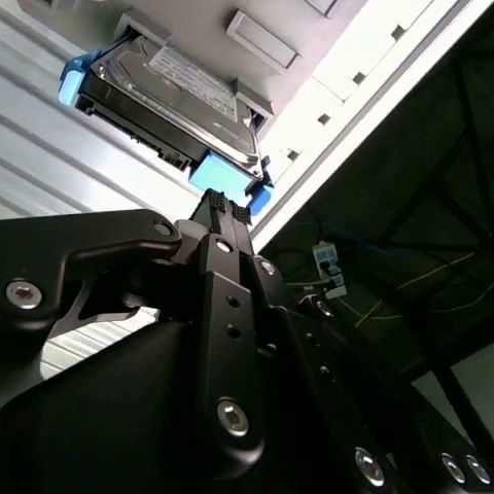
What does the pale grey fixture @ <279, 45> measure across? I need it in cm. 1.8 cm
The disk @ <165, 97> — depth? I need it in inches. 8.1 in
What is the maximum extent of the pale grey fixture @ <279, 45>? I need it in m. 0.055 m
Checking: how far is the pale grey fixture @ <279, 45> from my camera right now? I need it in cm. 29.9 cm
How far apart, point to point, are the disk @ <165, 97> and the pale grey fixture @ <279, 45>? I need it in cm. 14.2 cm
